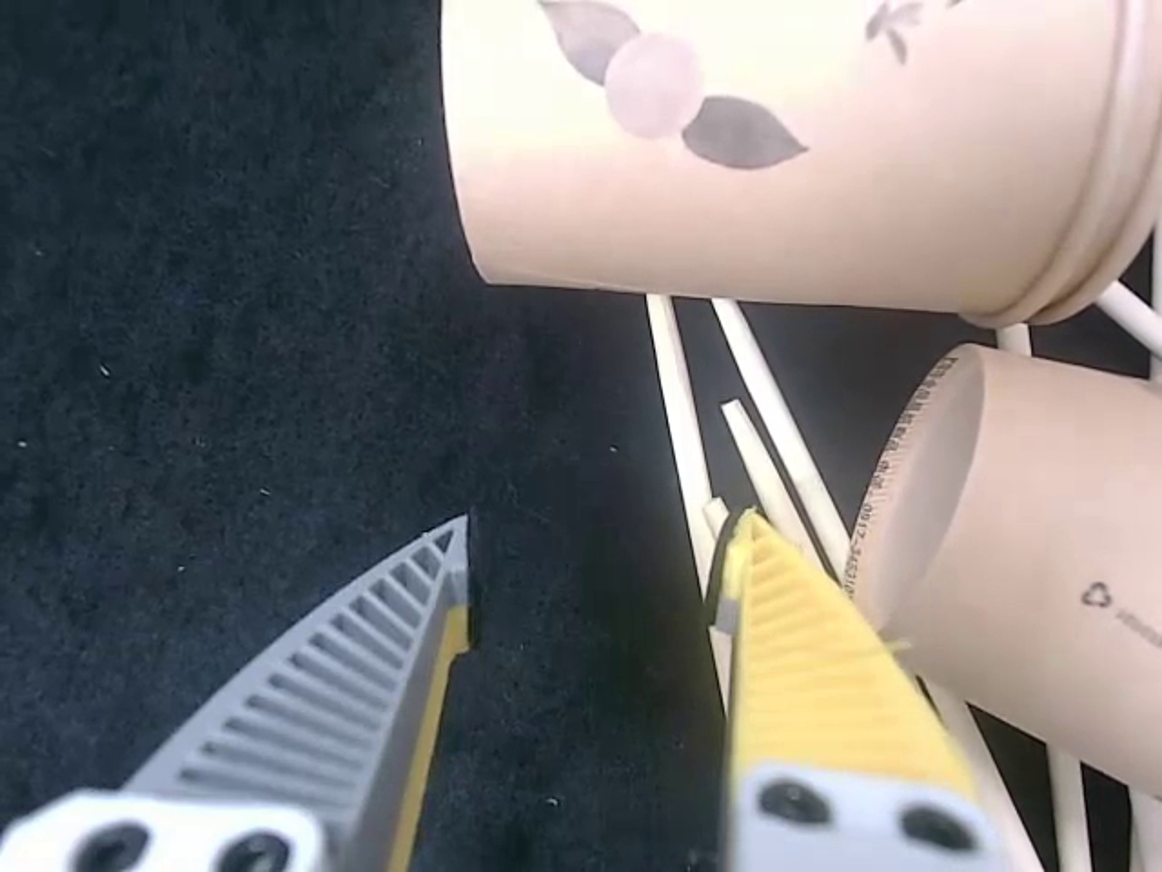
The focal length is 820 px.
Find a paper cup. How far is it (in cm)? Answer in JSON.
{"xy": [1006, 540], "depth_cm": 10.8}
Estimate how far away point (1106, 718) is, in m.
0.11
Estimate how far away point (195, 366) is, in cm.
16.8
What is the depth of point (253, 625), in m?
0.16
